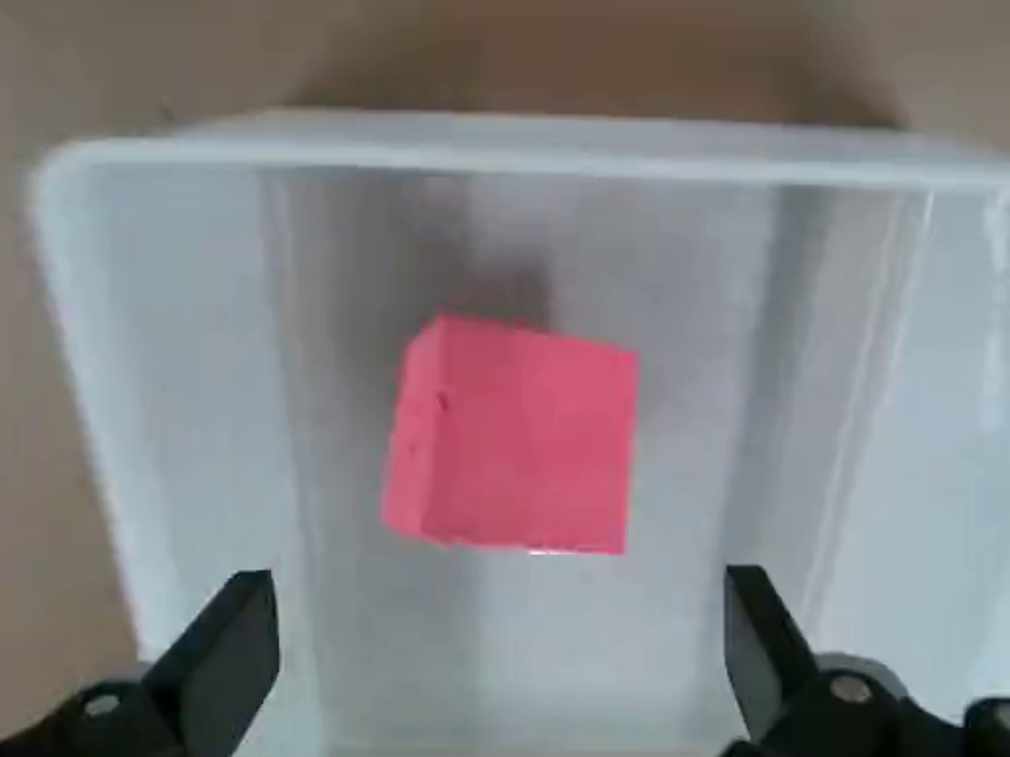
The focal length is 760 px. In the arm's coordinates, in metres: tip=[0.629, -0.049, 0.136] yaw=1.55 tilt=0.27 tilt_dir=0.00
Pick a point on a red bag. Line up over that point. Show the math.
Red bag: at (509, 439)
Spot straight below the gripper: (519, 393)
Offset right in the image ≈ -0.003 m
Offset up in the image ≈ -0.010 m
Image right, in the arm's axes = (cos(yaw), sin(yaw)) = (cos(1.55), sin(1.55)) = (0.021, 1.000)
Image up, in the arm's axes = (-sin(yaw), cos(yaw)) = (-1.000, 0.021)
Move = offset right × image right + offset up × image up = -0.003 × (0.021, 1.000) + (-0.010) × (-1.000, 0.021) = (0.010, -0.003) m
Goal = tip + move = (0.629, -0.049) + (0.010, -0.003) = (0.639, -0.052) m
Length of the move = √(0.010² + (-0.003)²) = 0.010 m
Lined up before the move (within 0.02 m)? 0.010 < 0.02, so yes
